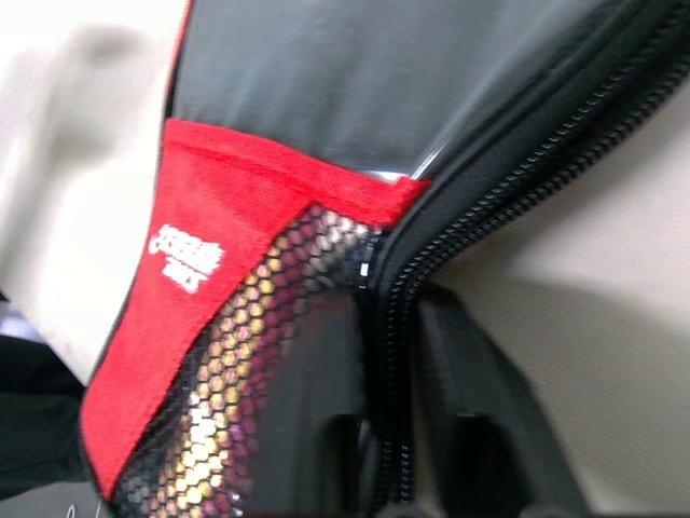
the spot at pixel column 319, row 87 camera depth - 11cm.
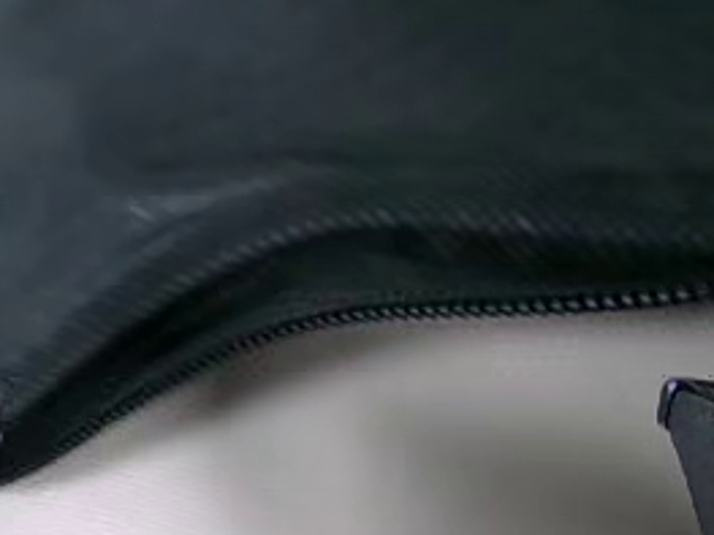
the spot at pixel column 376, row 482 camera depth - 13cm.
